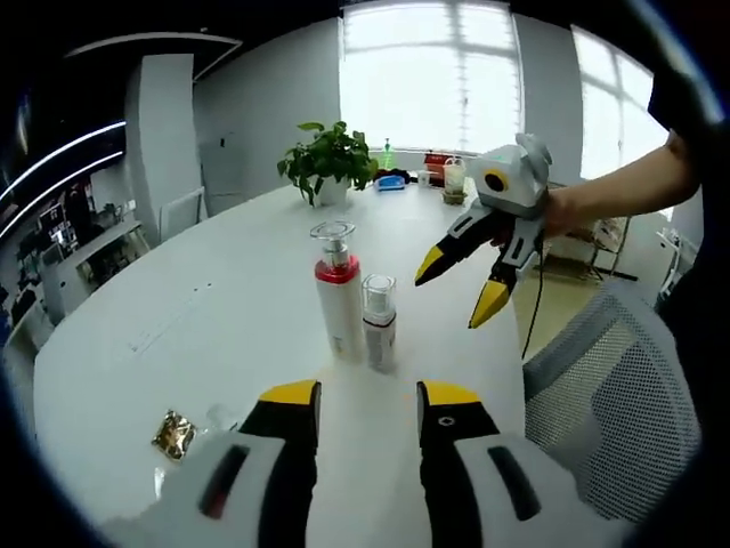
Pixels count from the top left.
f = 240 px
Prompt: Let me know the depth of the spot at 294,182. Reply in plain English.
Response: 940mm, roughly.

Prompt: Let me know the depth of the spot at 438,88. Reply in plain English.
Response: 1699mm, roughly.

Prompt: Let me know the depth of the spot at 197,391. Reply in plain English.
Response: 231mm, roughly.

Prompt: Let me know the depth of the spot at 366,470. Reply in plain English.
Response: 170mm, roughly.

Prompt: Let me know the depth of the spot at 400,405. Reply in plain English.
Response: 235mm, roughly.

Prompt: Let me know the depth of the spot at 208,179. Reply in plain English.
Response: 2942mm, roughly.

